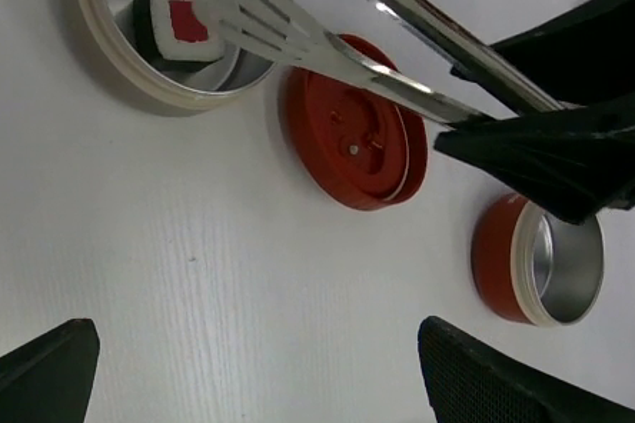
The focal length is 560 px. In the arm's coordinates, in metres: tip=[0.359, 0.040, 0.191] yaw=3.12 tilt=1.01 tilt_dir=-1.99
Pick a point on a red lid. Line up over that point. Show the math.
Red lid: at (361, 145)
Going straight down, the gripper lands at: (88, 304)
Offset right in the picture ≈ 0.177 m
Offset up in the picture ≈ 0.102 m
Picture right, in the arm's axes = (cos(yaw), sin(yaw)) = (cos(3.12), sin(3.12)) = (-1.000, 0.022)
Picture up, in the arm's axes = (-sin(yaw), cos(yaw)) = (-0.022, -1.000)
Move = offset right · picture right + offset up · picture up = 0.177 · (-1.000, 0.022) + 0.102 · (-0.022, -1.000) = (-0.179, -0.098) m
Goal = tip + move = (0.359, 0.040) + (-0.179, -0.098) = (0.180, -0.058) m
Length of the move = √((-0.179)² + (-0.098)²) = 0.204 m
Already lined up (within 0.02 m)? 0.204 ≥ 0.02, so no
